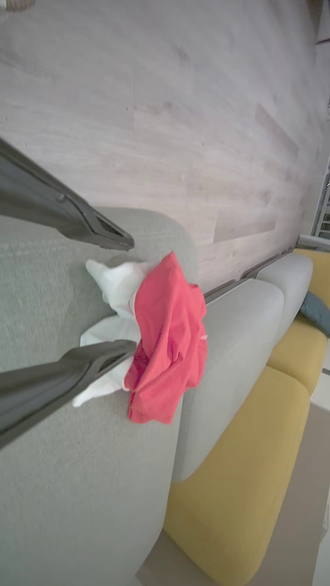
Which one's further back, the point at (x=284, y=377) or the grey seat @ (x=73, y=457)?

the point at (x=284, y=377)

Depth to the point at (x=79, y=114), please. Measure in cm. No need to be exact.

53 cm

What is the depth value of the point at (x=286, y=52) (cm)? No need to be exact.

135 cm

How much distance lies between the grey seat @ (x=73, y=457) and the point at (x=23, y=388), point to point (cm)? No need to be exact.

29 cm

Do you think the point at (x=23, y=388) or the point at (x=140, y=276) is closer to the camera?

the point at (x=23, y=388)

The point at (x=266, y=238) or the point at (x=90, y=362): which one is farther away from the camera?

the point at (x=266, y=238)

